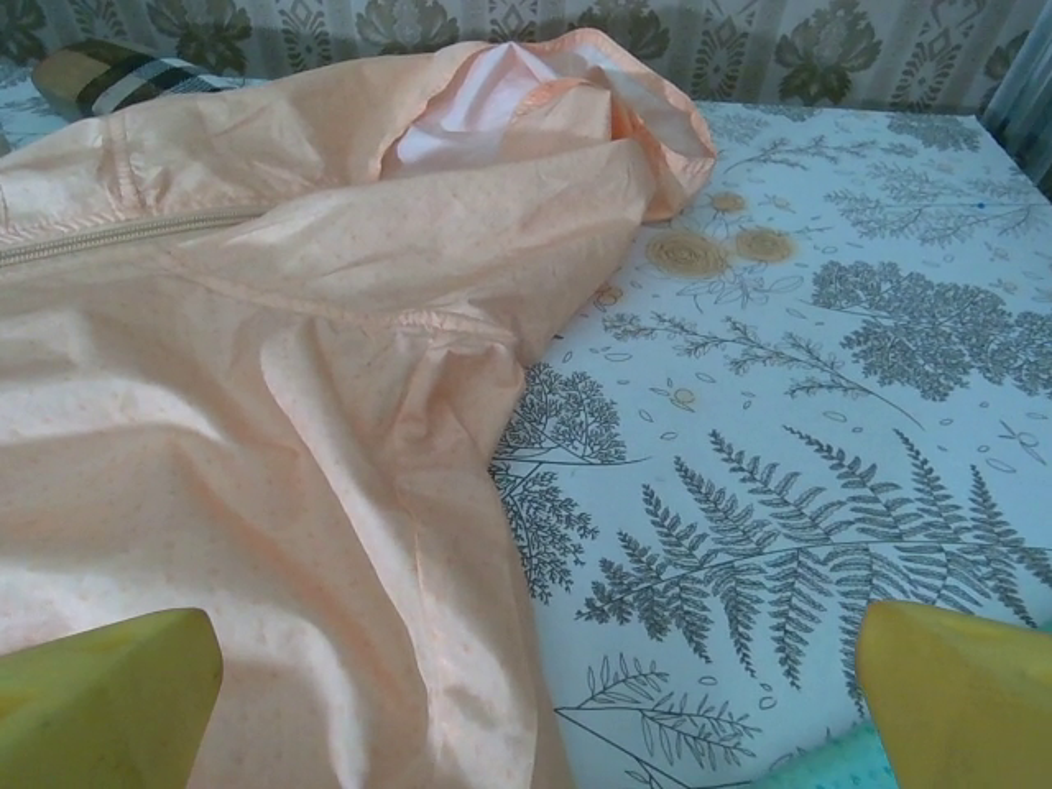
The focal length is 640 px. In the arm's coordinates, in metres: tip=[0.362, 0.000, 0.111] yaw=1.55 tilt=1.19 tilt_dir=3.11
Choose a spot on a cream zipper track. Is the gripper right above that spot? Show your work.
Cream zipper track: at (209, 221)
Where the gripper would land: (528, 756)
Offset right in the picture ≈ -0.130 m
Offset up in the picture ≈ 0.195 m
Picture right, in the arm's axes = (cos(yaw), sin(yaw)) = (cos(1.55), sin(1.55)) = (0.021, 1.000)
Picture up, in the arm's axes = (-sin(yaw), cos(yaw)) = (-1.000, 0.021)
Move = offset right * picture right + offset up * picture up = -0.130 * (0.021, 1.000) + 0.195 * (-1.000, 0.021) = (-0.198, -0.126) m
New position = tip + move = (0.362, 0.000) + (-0.198, -0.126) = (0.164, -0.126) m
Distance to move = sqrt((-0.198)^2 + (-0.126)^2) = 0.235 m
Lined up (within 0.02 m)? 0.235 >= 0.02, so no
